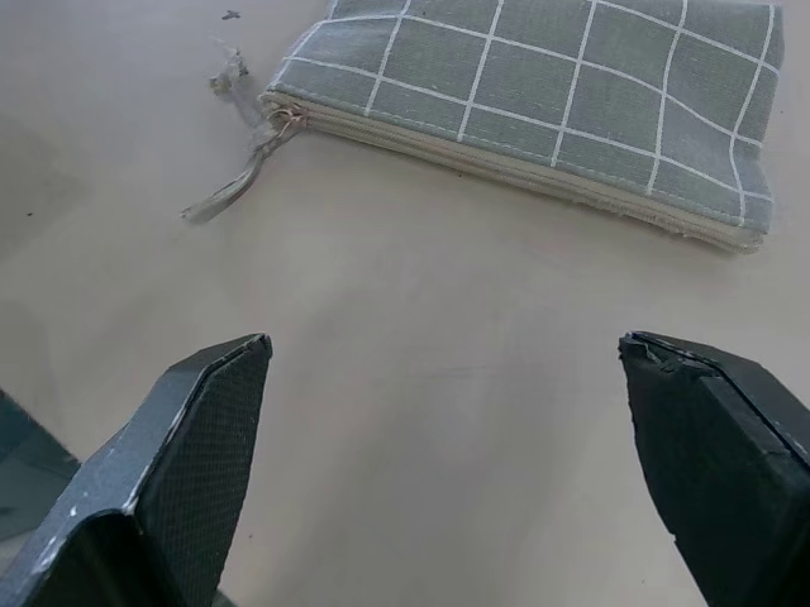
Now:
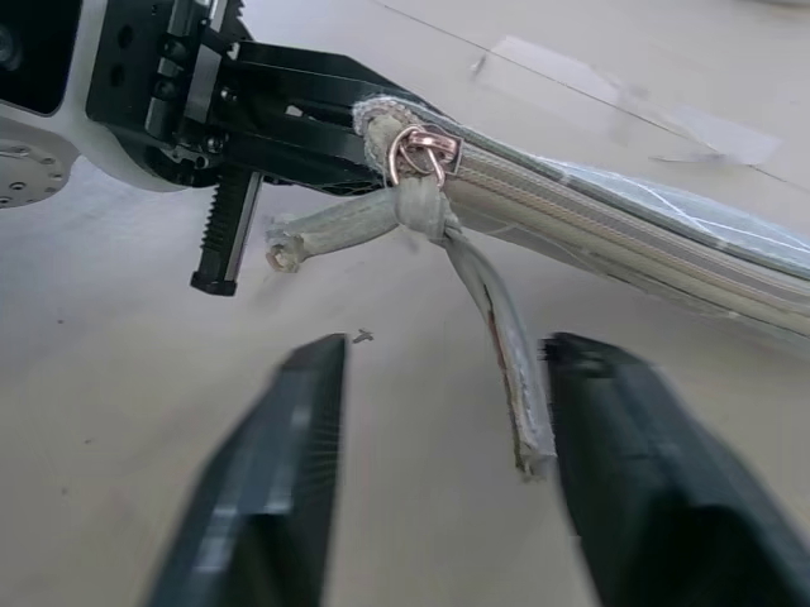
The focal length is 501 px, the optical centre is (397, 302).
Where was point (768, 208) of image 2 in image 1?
out of view
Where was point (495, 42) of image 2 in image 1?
out of view
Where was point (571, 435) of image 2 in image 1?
on the gripper
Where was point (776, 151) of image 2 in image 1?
out of view
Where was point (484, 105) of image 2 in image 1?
out of view
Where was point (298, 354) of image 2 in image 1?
on the gripper
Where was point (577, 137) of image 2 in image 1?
out of view
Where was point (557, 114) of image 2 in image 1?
out of view
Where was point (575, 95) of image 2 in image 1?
out of view
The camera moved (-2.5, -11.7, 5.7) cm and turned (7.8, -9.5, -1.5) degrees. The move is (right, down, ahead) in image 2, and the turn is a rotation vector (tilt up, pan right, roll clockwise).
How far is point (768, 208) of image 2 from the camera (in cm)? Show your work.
In image 1: out of view, so can't triangulate
Depth ≈ 24.3 cm
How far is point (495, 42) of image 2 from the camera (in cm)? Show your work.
In image 1: out of view, so can't triangulate
Depth ≈ 33.3 cm
